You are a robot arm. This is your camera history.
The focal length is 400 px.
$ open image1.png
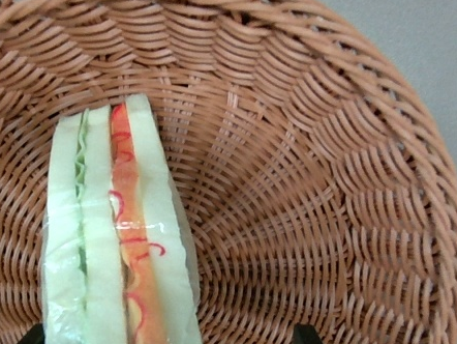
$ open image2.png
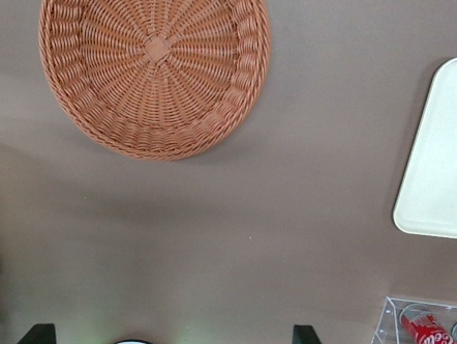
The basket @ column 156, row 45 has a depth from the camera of 22 in.
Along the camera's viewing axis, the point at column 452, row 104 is 23 in out.
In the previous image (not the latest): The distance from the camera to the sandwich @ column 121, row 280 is 5 in.
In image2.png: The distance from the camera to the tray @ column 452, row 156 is 24 in.
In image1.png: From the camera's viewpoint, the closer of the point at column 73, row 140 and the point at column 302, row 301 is the point at column 73, row 140.
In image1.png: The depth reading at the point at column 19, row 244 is 8 in.
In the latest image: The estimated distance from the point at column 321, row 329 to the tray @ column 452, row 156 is 14 in.
